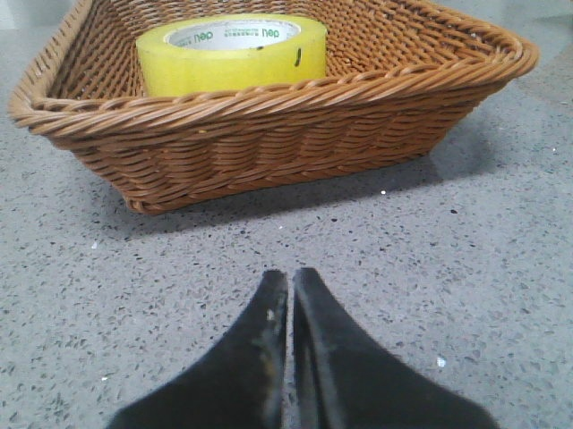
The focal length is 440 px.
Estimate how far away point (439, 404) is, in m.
0.056
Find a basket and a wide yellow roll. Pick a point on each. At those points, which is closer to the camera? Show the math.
Basket: pixel (269, 125), depth ≈ 18.9 cm
Wide yellow roll: pixel (231, 56), depth ≈ 22.3 cm
Depths: 18.9 < 22.3
Closer: basket
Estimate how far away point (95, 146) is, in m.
0.176
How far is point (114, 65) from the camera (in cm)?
31.9
